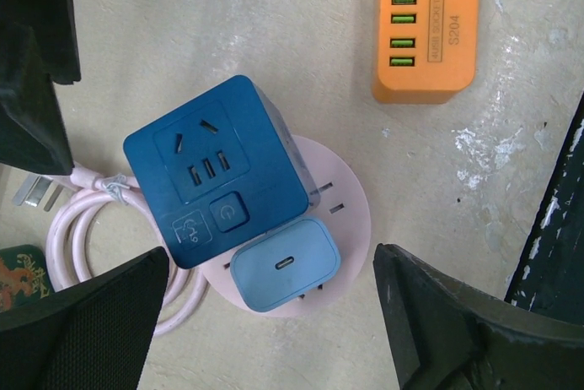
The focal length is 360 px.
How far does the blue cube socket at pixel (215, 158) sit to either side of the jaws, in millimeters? 23 mm left.
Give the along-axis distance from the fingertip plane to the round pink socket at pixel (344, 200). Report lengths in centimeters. Approximately 4.4 cm.
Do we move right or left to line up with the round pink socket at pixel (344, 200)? Right for the round pink socket at pixel (344, 200).
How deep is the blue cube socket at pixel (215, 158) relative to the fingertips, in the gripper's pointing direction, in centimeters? The blue cube socket at pixel (215, 158) is 2.0 cm ahead.
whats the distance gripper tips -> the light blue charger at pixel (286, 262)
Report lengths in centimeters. I'd put it at 0.8 cm.
